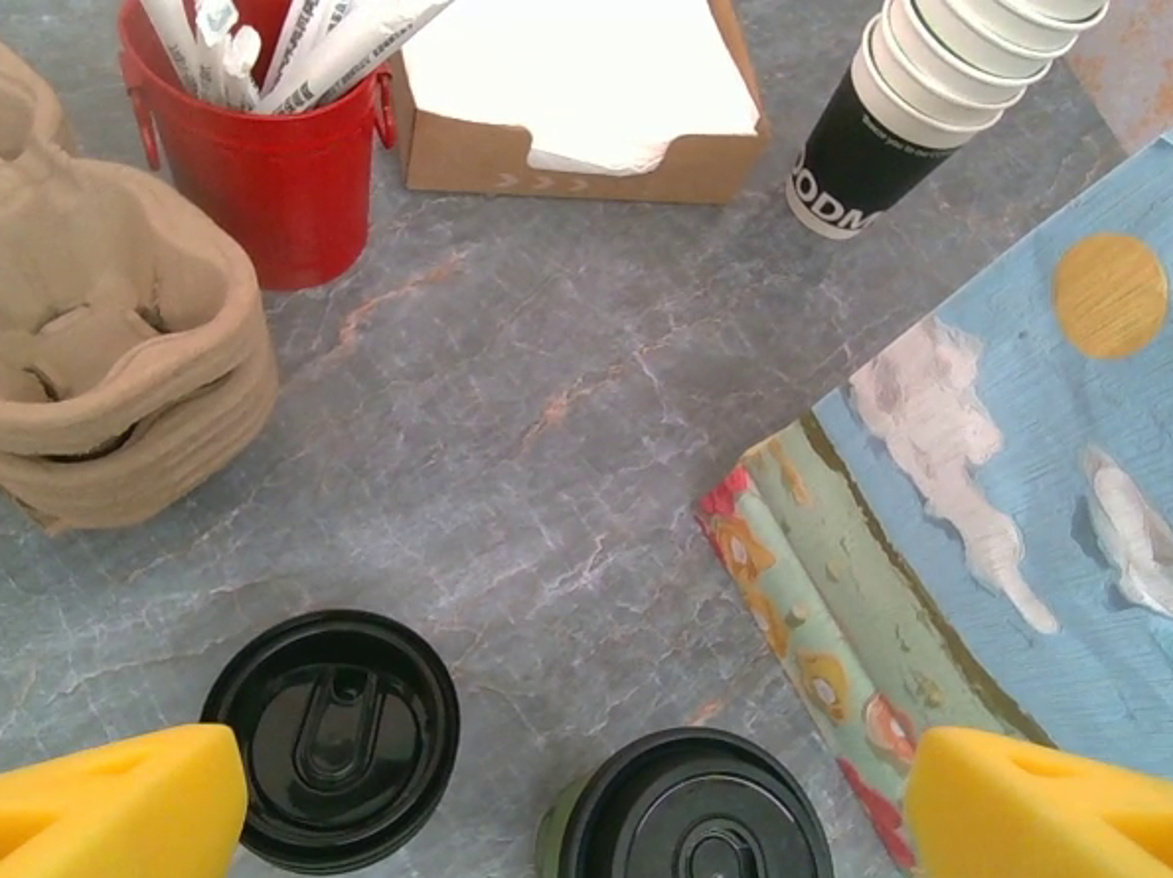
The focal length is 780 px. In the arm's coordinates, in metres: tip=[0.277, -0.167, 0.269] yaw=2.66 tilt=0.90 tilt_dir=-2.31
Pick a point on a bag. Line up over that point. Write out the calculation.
Bag: at (1049, 533)
Spot straight below the gripper: (411, 791)
Offset right in the picture ≈ 0.159 m
Offset up in the picture ≈ 0.065 m
Picture right, in the arm's axes = (cos(yaw), sin(yaw)) = (cos(2.66), sin(2.66)) = (-0.886, 0.463)
Picture up, in the arm's axes = (-sin(yaw), cos(yaw)) = (-0.463, -0.886)
Move = offset right * picture right + offset up * picture up = 0.159 * (-0.886, 0.463) + 0.065 * (-0.463, -0.886) = (-0.171, 0.016) m
Goal = tip + move = (0.277, -0.167) + (-0.171, 0.016) = (0.106, -0.151) m
Distance to move = sqrt((-0.171)^2 + 0.016^2) = 0.172 m
Lined up to begin with (within 0.02 m)? 0.172 >= 0.02, so no
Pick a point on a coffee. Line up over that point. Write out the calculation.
Coffee: at (694, 853)
Spot straight below the gripper: (411, 791)
Offset right in the picture ≈ 0.079 m
Offset up in the picture ≈ -0.017 m
Picture right, in the arm's axes = (cos(yaw), sin(yaw)) = (cos(2.66), sin(2.66)) = (-0.886, 0.463)
Picture up, in the arm's axes = (-sin(yaw), cos(yaw)) = (-0.463, -0.886)
Move = offset right * picture right + offset up * picture up = 0.079 * (-0.886, 0.463) + (-0.017) * (-0.463, -0.886) = (-0.062, 0.052) m
Goal = tip + move = (0.277, -0.167) + (-0.062, 0.052) = (0.215, -0.115) m
Distance to move = sqrt((-0.062)^2 + 0.052^2) = 0.081 m
Lined up to begin with (within 0.02 m)? 0.081 >= 0.02, so no
